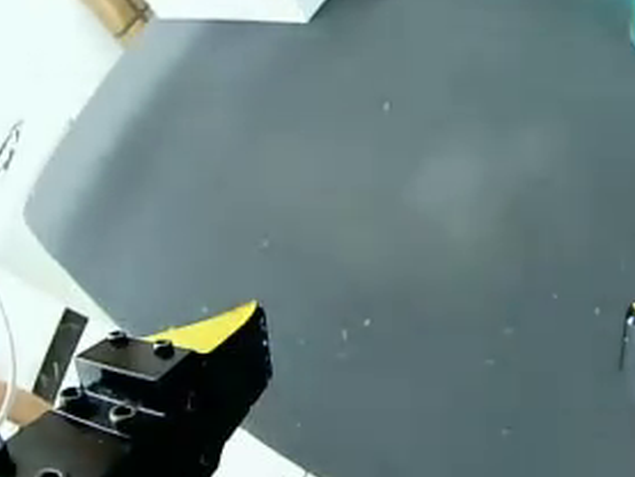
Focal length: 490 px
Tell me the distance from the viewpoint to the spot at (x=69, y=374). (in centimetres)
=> about 169.9cm
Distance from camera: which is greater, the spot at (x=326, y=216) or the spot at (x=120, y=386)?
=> the spot at (x=326, y=216)
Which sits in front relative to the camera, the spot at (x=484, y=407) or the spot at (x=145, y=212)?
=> the spot at (x=484, y=407)
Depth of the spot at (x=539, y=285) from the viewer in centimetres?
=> about 27.2cm
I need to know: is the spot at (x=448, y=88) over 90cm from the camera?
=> nope
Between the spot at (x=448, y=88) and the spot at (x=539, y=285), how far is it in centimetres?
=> about 18.7cm
